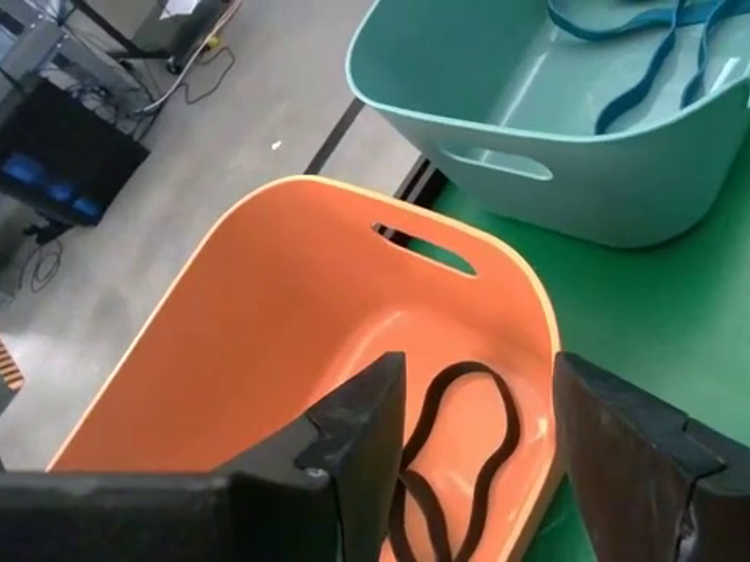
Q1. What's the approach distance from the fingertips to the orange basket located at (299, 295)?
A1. Estimated 17.1 centimeters.

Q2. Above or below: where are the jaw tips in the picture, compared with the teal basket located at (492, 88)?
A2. In the picture, the jaw tips are below the teal basket located at (492, 88).

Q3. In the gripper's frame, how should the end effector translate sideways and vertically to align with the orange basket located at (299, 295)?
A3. Move 8.9 centimeters left and 4.8 centimeters down.

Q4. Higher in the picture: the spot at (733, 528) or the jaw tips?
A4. In the picture, the jaw tips appear higher than the spot at (733, 528).

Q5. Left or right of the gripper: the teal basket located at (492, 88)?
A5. Should be right.

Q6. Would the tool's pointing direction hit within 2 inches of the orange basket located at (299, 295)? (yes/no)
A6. no

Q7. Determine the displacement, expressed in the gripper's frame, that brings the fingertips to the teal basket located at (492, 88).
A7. Move 2.7 centimeters right, 6.5 centimeters up and 27.3 centimeters forward.

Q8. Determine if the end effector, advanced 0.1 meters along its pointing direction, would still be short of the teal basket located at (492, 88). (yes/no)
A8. yes

